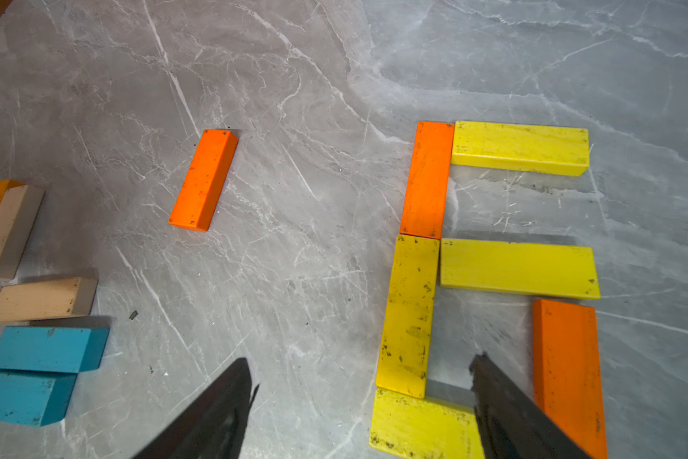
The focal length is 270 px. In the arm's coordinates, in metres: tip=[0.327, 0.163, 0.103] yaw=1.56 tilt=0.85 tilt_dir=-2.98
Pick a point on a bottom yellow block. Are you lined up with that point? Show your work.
Bottom yellow block: at (424, 431)
Spot straight below the gripper: (386, 355)
Gap right in the picture ≈ 0.020 m
Gap up in the picture ≈ -0.036 m
Picture right, in the arm's axes = (cos(yaw), sin(yaw)) = (cos(1.56), sin(1.56)) = (0.011, 1.000)
Picture up, in the arm's axes = (-sin(yaw), cos(yaw)) = (-1.000, 0.011)
Move = gap right × picture right + gap up × picture up = 0.020 × (0.011, 1.000) + (-0.036) × (-1.000, 0.011) = (0.036, 0.020) m
Target = tip + move = (0.327, 0.163) + (0.036, 0.020) = (0.363, 0.183) m
Distance to move = √(0.036² + 0.020²) = 0.041 m
Lined up (within 0.02 m)? 0.041 ≥ 0.02, so no
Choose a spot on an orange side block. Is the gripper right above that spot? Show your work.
Orange side block: at (566, 355)
Spot straight below the gripper: (386, 355)
Gap right in the picture ≈ 0.101 m
Gap up in the picture ≈ 0.002 m
Picture right, in the arm's axes = (cos(yaw), sin(yaw)) = (cos(1.56), sin(1.56)) = (0.011, 1.000)
Picture up, in the arm's axes = (-sin(yaw), cos(yaw)) = (-1.000, 0.011)
Move = gap right × picture right + gap up × picture up = 0.101 × (0.011, 1.000) + 0.002 × (-1.000, 0.011) = (-0.001, 0.101) m
Target = tip + move = (0.327, 0.163) + (-0.001, 0.101) = (0.326, 0.264) m
Distance to move = √((-0.001)² + 0.101²) = 0.101 m
Lined up (within 0.02 m)? 0.101 ≥ 0.02, so no
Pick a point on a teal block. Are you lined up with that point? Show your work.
Teal block: at (68, 345)
Spot straight below the gripper: (386, 355)
Gap right in the picture ≈ -0.246 m
Gap up in the picture ≈ -0.001 m
Picture right, in the arm's axes = (cos(yaw), sin(yaw)) = (cos(1.56), sin(1.56)) = (0.011, 1.000)
Picture up, in the arm's axes = (-sin(yaw), cos(yaw)) = (-1.000, 0.011)
Move = gap right × picture right + gap up × picture up = -0.246 × (0.011, 1.000) + (-0.001) × (-1.000, 0.011) = (-0.002, -0.246) m
Target = tip + move = (0.327, 0.163) + (-0.002, -0.246) = (0.325, -0.083) m
Distance to move = √((-0.002)² + (-0.246)²) = 0.246 m
Lined up (within 0.02 m)? 0.246 ≥ 0.02, so no
